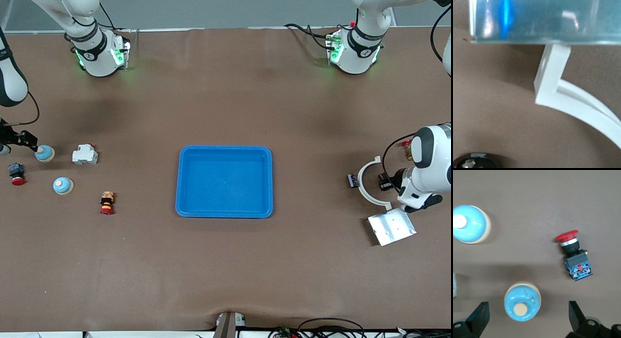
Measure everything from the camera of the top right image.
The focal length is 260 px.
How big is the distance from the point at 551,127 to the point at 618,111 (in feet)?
0.114

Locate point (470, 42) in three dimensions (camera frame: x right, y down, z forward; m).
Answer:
(-0.032, -0.020, 0.124)

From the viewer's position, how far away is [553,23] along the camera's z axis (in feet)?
0.298

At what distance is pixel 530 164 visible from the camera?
147mm

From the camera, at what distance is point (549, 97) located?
0.111 metres

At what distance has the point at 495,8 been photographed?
0.087m

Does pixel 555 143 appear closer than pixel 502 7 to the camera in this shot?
No

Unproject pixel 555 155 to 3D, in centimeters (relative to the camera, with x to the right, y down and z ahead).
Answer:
(1.1, 4.1, 14.7)

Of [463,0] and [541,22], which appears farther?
[463,0]

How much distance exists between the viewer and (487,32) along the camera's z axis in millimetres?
89

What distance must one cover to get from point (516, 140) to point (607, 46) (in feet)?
0.219

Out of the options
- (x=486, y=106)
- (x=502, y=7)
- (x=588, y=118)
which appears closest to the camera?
(x=502, y=7)

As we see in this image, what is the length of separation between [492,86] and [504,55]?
0.017m

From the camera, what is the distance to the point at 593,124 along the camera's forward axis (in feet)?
0.379

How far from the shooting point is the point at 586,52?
5.17 inches

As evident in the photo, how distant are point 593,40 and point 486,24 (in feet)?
0.121

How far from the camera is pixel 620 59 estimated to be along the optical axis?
0.438ft

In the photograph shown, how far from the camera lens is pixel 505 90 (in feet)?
0.438

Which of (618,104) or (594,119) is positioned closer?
(594,119)

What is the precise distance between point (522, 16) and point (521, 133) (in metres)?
0.072

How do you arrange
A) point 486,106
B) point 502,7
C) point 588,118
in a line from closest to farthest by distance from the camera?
point 502,7 → point 588,118 → point 486,106

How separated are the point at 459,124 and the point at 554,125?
0.052 m

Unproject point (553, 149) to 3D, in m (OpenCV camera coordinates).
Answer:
(0.009, 0.037, 0.145)
